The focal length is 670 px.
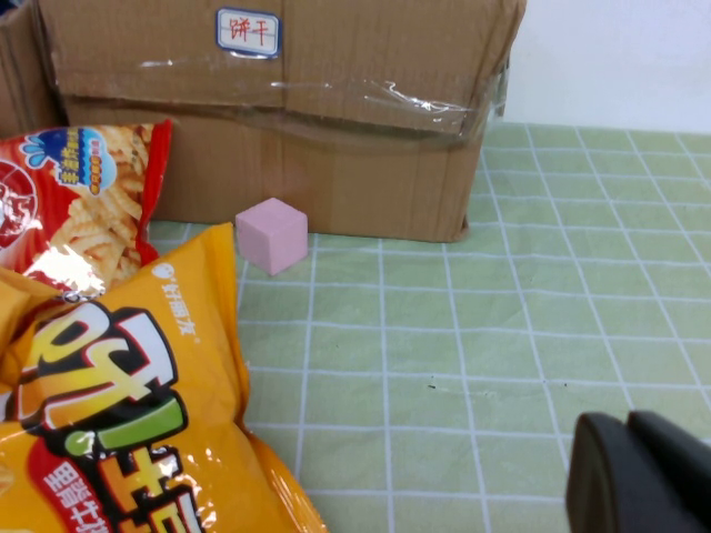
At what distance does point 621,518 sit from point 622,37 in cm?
68.6

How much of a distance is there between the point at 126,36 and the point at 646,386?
0.41 meters

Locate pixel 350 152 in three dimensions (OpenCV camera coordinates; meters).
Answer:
(-0.002, -0.096, 0.505)

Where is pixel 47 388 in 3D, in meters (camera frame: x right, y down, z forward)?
(-0.124, 0.044, 0.276)

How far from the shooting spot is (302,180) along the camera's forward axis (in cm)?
52.5

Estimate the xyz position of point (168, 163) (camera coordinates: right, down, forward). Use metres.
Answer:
(-0.143, -0.091, 0.522)

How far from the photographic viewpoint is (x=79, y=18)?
0.45 meters

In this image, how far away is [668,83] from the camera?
2.304 feet

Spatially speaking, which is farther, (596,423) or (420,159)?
(420,159)

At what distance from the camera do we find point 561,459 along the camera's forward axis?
398mm

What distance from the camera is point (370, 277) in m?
0.52

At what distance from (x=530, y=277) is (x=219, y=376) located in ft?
1.00

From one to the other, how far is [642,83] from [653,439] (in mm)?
691

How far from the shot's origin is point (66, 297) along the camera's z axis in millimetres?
408

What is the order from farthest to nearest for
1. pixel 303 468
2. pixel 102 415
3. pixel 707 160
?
1. pixel 707 160
2. pixel 303 468
3. pixel 102 415

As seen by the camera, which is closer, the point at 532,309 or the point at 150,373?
the point at 150,373

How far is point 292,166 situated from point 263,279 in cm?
9.0

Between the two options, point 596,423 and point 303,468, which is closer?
point 596,423

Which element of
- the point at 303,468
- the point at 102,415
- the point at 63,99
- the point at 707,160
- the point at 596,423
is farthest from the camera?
the point at 707,160

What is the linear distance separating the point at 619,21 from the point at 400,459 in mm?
503

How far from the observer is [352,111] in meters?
0.47

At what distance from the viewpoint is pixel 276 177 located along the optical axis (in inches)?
20.65

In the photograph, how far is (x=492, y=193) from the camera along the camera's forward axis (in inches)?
24.17
